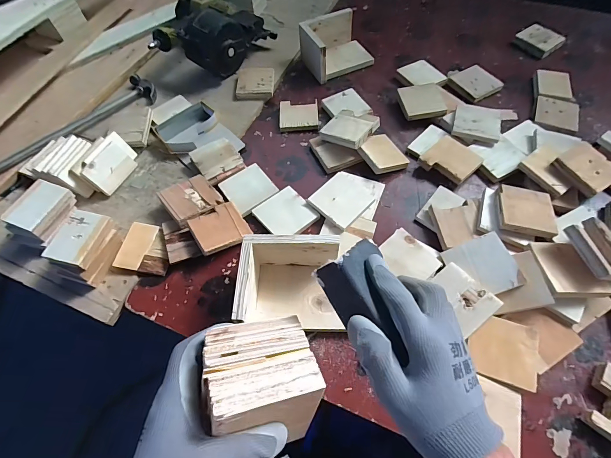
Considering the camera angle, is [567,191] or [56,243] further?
[567,191]

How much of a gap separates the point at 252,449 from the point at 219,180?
0.482m

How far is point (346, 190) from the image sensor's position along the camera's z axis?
0.595 meters

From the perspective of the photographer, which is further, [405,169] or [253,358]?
[405,169]

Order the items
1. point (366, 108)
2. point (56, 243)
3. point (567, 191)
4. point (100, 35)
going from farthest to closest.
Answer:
1. point (100, 35)
2. point (366, 108)
3. point (567, 191)
4. point (56, 243)

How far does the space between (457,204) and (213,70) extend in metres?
0.621

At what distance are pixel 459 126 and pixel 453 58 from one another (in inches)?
10.97

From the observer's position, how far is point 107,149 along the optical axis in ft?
2.025

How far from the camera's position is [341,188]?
1.962ft

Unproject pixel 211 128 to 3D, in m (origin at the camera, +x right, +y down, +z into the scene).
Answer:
(-0.203, -0.217, 0.691)

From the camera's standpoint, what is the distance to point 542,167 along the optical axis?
1.935ft

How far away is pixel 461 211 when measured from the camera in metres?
0.560

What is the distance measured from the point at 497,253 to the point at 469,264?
0.141 feet

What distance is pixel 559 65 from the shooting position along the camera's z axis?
2.499ft

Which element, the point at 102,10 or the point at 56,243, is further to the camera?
the point at 102,10

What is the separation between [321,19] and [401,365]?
0.808 m

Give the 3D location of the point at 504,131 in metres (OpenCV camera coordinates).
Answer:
(0.420, -0.206, 0.675)

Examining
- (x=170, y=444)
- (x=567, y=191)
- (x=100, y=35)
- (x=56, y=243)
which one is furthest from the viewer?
(x=100, y=35)

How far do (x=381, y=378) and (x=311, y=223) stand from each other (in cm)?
35.0

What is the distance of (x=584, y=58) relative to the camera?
0.785 metres

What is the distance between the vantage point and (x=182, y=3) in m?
0.821

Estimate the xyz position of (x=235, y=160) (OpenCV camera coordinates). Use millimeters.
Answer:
(-140, -138, 641)

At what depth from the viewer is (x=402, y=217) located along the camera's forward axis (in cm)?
58.8
